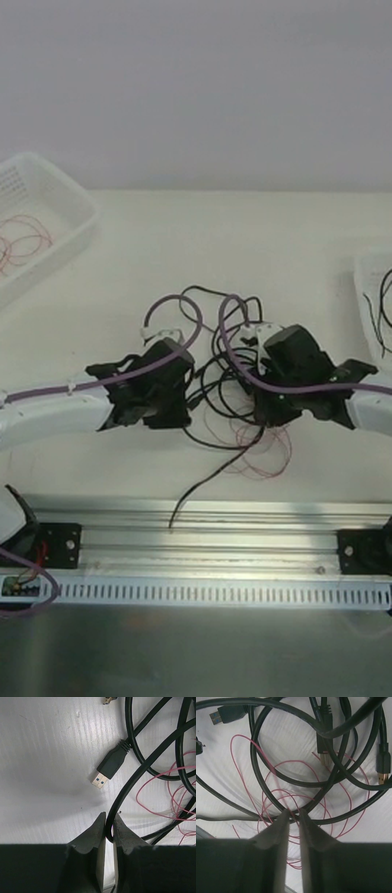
Give me the range from the camera to the surface at (51, 714). No need to be exact.
about 13 cm

i need the depth for the blue-tongued USB plug near (110, 768)
No need to be exact.
about 15 cm

camera to the surface at (8, 739) distance pls
No need to be exact.
about 13 cm

how far away is the surface at (8, 739) from the blue-tongued USB plug near (110, 768)
No need to be exact.
about 8 cm

